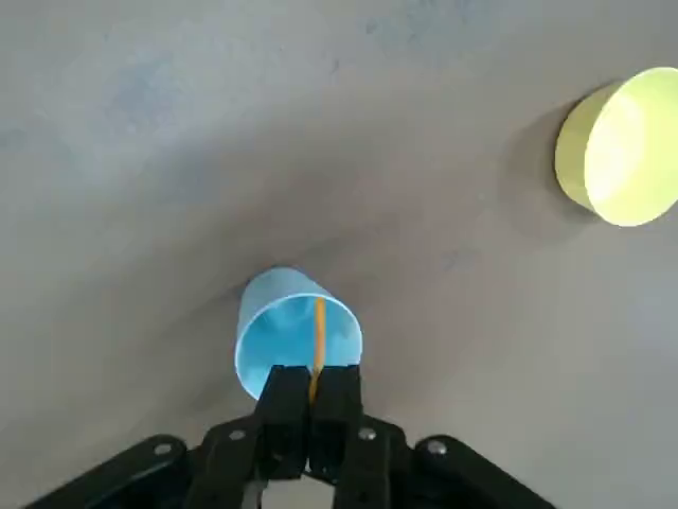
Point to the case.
I'd need a view that shows the case, and this one doesn't.
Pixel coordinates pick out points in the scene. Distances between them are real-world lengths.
What distance is there between the point at 565,211 and the point at 549,200?
2.2 cm
light-blue cup visible? Answer yes or no.
Yes
Depth to the point at 16,424, please.
29.0 cm
